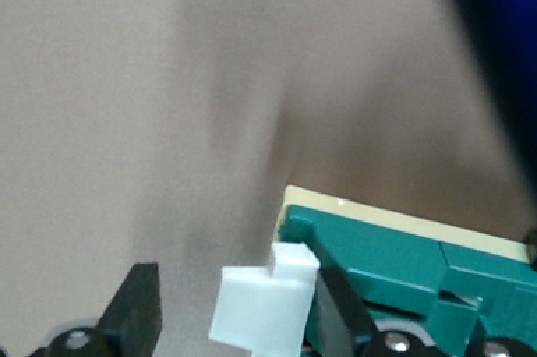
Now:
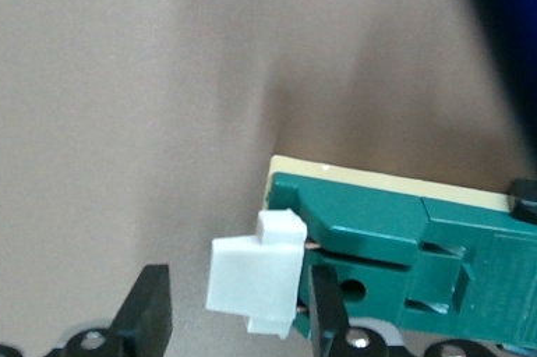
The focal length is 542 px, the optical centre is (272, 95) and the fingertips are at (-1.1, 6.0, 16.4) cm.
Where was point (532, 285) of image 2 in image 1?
out of view
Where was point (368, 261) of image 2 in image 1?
[383, 307]
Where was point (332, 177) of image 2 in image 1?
[348, 214]
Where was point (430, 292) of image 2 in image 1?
[444, 343]
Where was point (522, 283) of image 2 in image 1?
out of view
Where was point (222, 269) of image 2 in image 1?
[229, 299]
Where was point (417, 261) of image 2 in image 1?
[433, 310]
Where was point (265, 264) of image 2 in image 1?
[274, 298]
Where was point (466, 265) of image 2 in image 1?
[483, 317]
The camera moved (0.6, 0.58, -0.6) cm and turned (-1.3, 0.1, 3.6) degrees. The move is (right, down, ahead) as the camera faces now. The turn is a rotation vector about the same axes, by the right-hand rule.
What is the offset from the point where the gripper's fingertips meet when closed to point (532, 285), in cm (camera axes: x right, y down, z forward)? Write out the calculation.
Match in image 1: out of view, so can't triangulate
Depth by eye ≈ 17.6 cm
Right of the camera = (x − centre x) × depth ÷ focal length = (532 − 272) × 17.6 ÷ 542 = 8.4 cm
Down from the camera = (y − centre y) × depth ÷ focal length = (285 − 95) × 17.6 ÷ 542 = 6.2 cm
From the fingertips = (right, down, depth) − fingertips = (8.4, 6.2, 17.6) − (-1.1, 6.0, 16.4) = (9.5, 0.2, 1.2) cm
Between the fingers? no
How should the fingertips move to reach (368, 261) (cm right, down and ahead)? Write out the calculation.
Match in image 1: (383, 307)
Lens distortion: small
Without the rotation = (383, 307) rotated by (1.3, -0.1, -3.6) degrees = (394, 286)
Parallax in x = 394 − 368 = 26 px
Pixels from centre = 394 − 272 = 122 px
Depth = (focal length × move right − pixels from centre × move ahead) ÷ parallax = (542 × 0.6 − 122 × (-0.6)) ÷ 26 = (325.2 − (-73.2)) ÷ 26 = 398.4 ÷ 26 = 15.3 cm
Right of the camera = (x − centre x) × depth ÷ focal length = (368 − 272) × 15.3 ÷ 542 = 2.7 cm
Down from the camera = (y − centre y) × depth ÷ focal length = (261 − 95) × 15.3 ÷ 542 = 4.7 cm
From the fingertips = (right, down, depth) − fingertips = (2.7, 4.7, 15.3) − (-1.1, 6.0, 16.4) = (3.8, -1.3, -1.1) cm
Between the fingers? maybe
